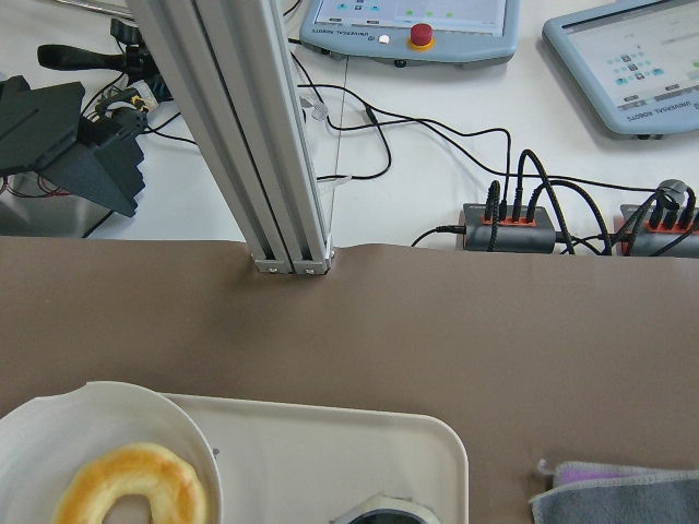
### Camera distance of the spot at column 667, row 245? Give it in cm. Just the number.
49.4

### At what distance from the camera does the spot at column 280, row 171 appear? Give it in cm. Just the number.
32.8

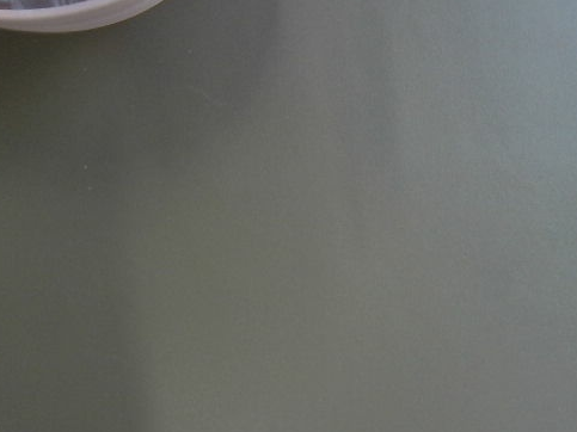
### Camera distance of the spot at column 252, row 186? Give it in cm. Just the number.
30.6

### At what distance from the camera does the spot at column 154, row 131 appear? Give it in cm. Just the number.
30.1

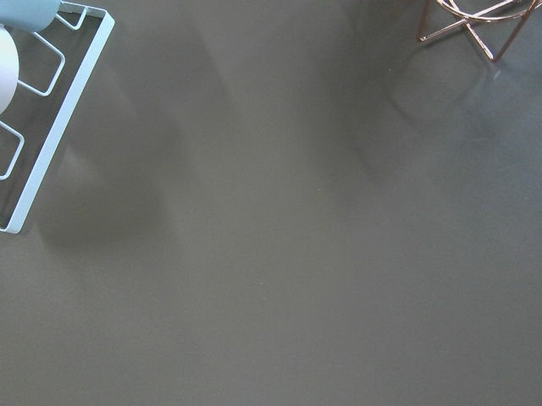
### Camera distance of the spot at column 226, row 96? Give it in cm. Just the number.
34.7

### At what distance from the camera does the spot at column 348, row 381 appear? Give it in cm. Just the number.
27.6

